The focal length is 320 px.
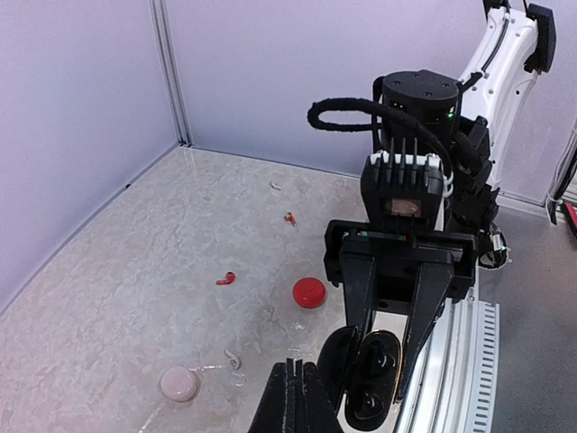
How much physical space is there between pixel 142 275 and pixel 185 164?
362 mm

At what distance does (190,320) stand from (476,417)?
430 millimetres

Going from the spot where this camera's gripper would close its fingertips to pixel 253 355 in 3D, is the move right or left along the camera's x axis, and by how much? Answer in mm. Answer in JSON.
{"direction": "left", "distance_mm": 50}

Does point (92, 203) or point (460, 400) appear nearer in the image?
point (460, 400)

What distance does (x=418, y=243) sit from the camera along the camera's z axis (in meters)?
0.18

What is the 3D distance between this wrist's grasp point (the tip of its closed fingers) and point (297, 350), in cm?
34.2

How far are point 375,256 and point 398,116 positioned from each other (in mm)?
81

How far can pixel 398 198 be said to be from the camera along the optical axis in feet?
0.45

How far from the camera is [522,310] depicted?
0.41 meters

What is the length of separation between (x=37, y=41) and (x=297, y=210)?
0.65 metres

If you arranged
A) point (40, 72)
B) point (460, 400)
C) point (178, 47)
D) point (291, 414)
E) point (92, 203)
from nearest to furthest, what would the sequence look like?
point (291, 414)
point (460, 400)
point (40, 72)
point (92, 203)
point (178, 47)

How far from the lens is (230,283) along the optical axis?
502 mm

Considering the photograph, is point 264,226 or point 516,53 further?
point 264,226

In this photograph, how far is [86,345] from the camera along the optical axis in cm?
40.9

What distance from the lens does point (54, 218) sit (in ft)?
1.90

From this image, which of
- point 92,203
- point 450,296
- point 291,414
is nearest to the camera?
point 291,414

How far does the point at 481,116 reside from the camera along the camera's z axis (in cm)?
25.5

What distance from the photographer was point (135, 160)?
2.564 feet

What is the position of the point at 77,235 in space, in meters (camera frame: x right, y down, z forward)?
(-0.473, 0.042, 0.605)

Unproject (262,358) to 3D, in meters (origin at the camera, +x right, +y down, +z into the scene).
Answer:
(-0.036, 0.192, 0.404)

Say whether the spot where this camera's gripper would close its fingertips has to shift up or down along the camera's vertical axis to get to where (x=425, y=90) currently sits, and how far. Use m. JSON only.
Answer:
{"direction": "up", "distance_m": 0.138}

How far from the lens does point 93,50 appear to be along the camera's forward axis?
21.93 inches

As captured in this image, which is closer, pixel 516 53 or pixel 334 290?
pixel 516 53

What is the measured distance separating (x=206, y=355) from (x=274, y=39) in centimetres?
64.6

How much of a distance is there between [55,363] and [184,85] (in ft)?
2.49

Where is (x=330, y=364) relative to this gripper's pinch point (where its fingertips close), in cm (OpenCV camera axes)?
(1.8, 1.8, 4.2)

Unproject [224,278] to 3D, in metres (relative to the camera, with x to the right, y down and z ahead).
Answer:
(-0.106, 0.100, 0.511)
